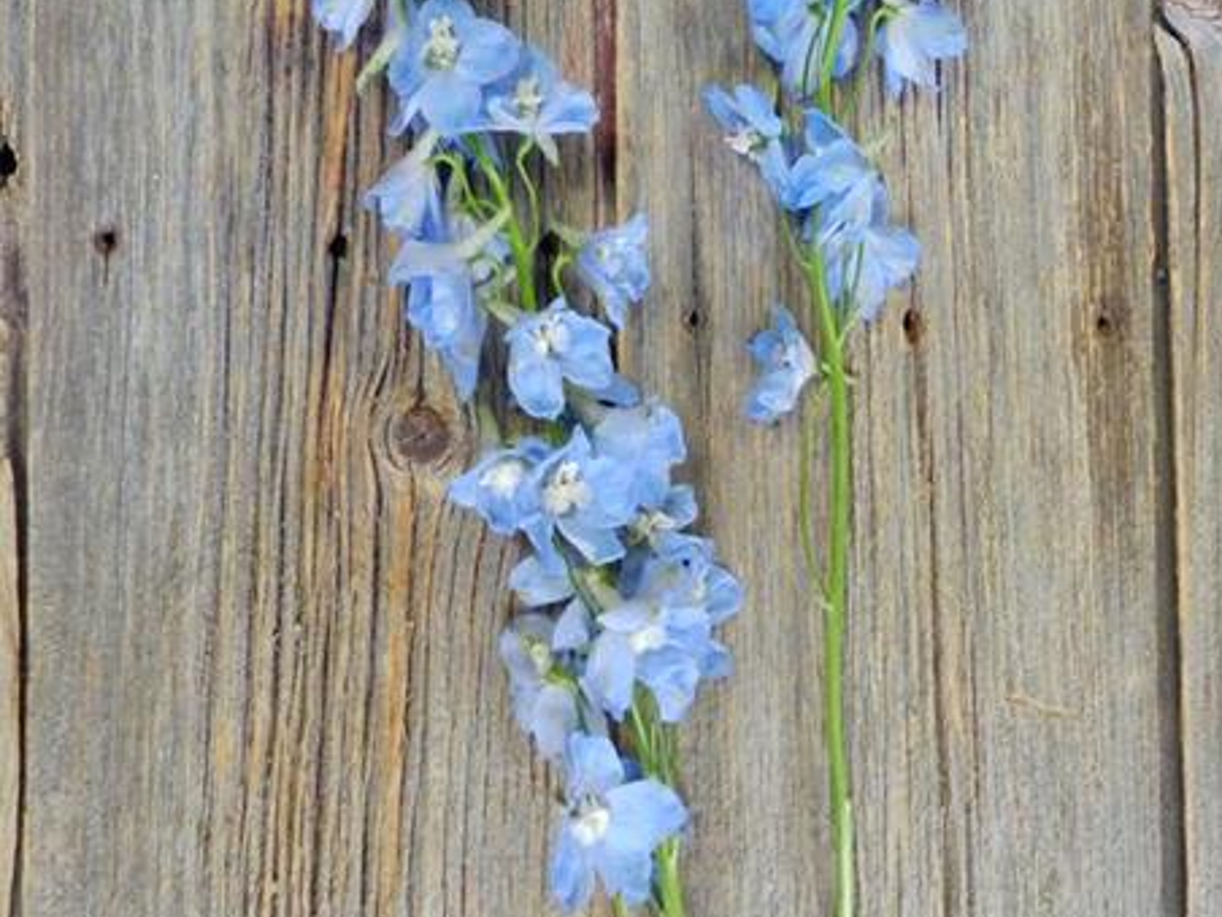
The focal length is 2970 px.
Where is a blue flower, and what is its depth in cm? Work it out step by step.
Pixel: (609, 826)
Endpoints: (606, 891), (612, 745)
Apparent size = sqrt((612 - 606)^2 + (891 - 745)^2) = 146 px
Actual size: about 3.7 cm
Distance from the camera = focal length * actual size / apparent size = 2970 * 3.7 / 146 = 75.3 cm
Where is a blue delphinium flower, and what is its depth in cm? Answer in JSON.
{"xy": [555, 363], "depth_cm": 74.7}
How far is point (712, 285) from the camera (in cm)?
80.6
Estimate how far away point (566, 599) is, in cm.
77.4
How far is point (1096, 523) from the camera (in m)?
0.81
